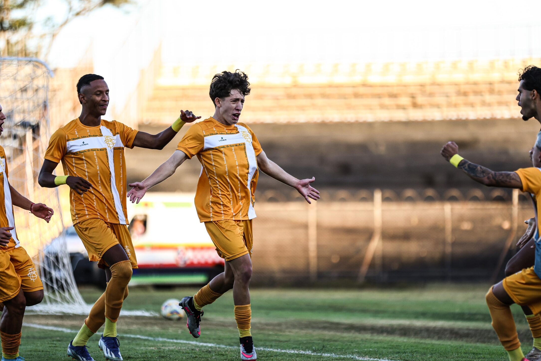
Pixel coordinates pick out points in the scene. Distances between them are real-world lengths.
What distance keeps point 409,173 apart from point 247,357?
32.0m

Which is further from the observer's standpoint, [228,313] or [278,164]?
[278,164]

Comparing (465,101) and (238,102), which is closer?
(238,102)

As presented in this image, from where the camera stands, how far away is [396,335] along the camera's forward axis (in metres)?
16.8

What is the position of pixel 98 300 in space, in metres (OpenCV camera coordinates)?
(-1.37, 0.96, 12.30)

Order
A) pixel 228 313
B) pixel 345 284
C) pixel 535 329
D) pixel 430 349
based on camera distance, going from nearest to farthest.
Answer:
pixel 535 329
pixel 430 349
pixel 228 313
pixel 345 284

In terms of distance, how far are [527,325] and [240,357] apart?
7.15 m

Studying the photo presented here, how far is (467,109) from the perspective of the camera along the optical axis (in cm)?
4738

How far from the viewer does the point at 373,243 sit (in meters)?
40.8

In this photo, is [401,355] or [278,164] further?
[278,164]

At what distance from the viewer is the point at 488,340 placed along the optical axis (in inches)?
629

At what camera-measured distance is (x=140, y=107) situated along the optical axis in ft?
160

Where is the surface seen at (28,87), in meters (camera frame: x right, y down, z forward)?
(-3.85, -1.49, 24.61)

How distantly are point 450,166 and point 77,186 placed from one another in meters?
31.8

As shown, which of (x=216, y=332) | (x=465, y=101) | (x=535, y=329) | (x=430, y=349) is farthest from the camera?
(x=465, y=101)

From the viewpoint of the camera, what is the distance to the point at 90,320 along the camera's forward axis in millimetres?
12153

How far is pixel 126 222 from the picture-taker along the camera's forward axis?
12443 millimetres

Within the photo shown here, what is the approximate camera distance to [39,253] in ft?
79.4

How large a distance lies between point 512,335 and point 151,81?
138 ft

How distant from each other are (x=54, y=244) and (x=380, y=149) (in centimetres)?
2128

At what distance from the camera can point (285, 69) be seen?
53.5 meters

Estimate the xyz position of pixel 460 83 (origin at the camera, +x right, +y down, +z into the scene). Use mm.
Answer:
(6072, -3090, 49257)

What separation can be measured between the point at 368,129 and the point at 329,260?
206 inches
